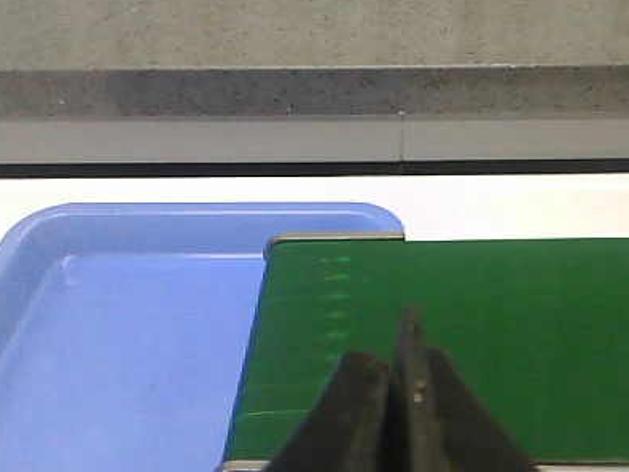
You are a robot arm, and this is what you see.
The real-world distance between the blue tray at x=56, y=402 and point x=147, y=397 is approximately 50 millimetres.
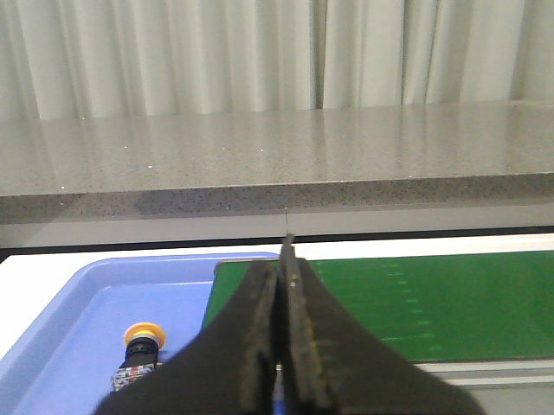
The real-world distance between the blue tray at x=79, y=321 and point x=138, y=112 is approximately 795 millimetres.
